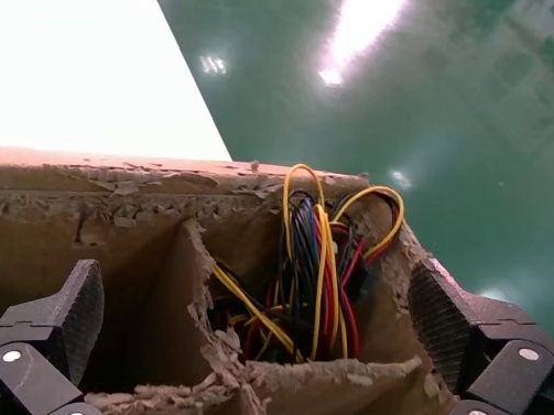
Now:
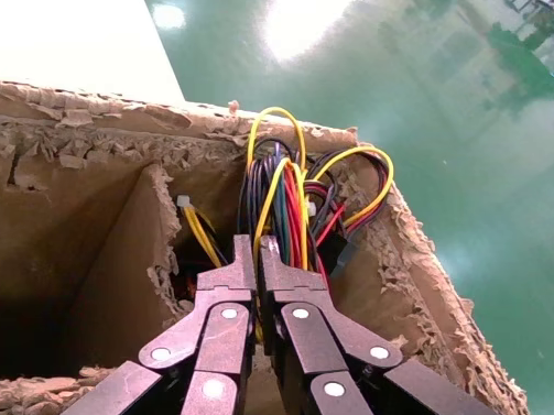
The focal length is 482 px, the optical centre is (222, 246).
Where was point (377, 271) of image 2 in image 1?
[392, 299]
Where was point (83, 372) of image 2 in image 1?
[136, 389]
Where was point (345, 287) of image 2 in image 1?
[369, 313]
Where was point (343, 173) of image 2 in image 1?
[357, 213]
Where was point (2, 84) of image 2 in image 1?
[69, 167]
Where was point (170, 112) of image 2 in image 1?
[200, 177]
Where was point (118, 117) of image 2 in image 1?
[158, 184]
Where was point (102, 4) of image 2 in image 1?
[150, 70]
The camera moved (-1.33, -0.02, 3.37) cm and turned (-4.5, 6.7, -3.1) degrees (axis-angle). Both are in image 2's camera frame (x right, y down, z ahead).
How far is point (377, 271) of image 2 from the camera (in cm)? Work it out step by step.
Match in image 1: (392, 299)
Lens distortion: small
Without the rotation = (392, 299) rotated by (4.5, -6.7, 3.1) degrees = (328, 267)
Disparity in x = 328 - 377 = -49 px
Pixels from centre = 328 - 222 = 106 px
Depth = (focal length * move right - pixels from centre * move ahead) / disparity = (482 * (-1.33) - 106 * 3.37) / (-49) = (-641.06 - 357.22) / (-49) = -998.28 / (-49) = 20.4 cm
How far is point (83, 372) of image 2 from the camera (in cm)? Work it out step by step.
Match in image 1: (136, 389)
Lens distortion: small
Without the rotation = (136, 389) rotated by (4.5, -6.7, 3.1) degrees = (72, 346)
Disparity in y = 346 - 372 = -26 px
Pixels from centre = 346 - 246 = 100 px
Depth = (focal length * move down - pixels from centre * move ahead) / disparity = (482 * (-0.02) - 100 * 3.37) / (-26) = (-9.64 - 337) / (-26) = -346.64 / (-26) = 13.3 cm
